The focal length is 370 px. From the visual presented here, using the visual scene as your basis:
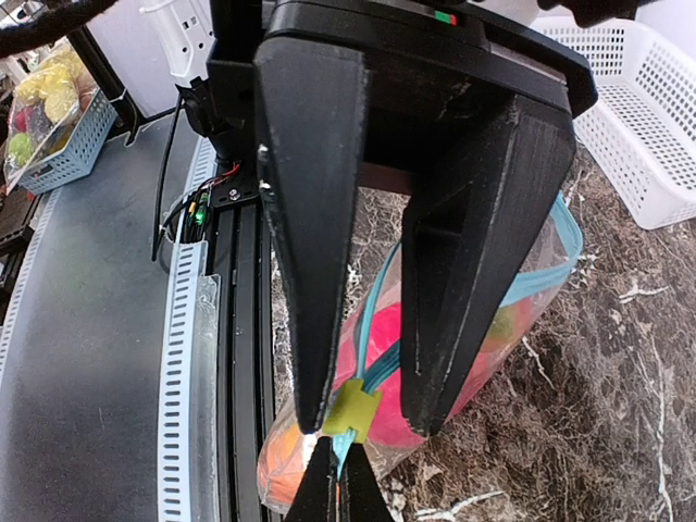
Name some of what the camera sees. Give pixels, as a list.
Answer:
- green-yellow fruit (513,323)

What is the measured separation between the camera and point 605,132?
1.026 ft

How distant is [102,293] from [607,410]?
22.67 inches

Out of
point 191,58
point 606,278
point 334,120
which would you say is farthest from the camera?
point 191,58

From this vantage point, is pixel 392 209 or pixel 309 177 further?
pixel 392 209

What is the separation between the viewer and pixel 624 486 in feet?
0.67

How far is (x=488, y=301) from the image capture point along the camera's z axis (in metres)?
0.07

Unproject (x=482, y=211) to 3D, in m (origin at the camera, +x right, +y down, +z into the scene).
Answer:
(0.029, -0.010, 0.070)

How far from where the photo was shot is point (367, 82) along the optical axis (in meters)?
0.06

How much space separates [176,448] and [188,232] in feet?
0.85

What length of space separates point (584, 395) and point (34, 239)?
84.0 centimetres

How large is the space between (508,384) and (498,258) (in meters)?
0.26

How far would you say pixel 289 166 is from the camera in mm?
62

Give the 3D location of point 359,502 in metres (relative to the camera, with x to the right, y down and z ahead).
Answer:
(0.004, 0.047, 0.063)

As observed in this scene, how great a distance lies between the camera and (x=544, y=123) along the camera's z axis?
6.5cm

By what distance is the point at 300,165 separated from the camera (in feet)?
0.20

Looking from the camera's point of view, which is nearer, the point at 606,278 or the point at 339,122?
the point at 339,122

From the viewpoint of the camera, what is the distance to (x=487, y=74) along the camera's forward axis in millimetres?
64
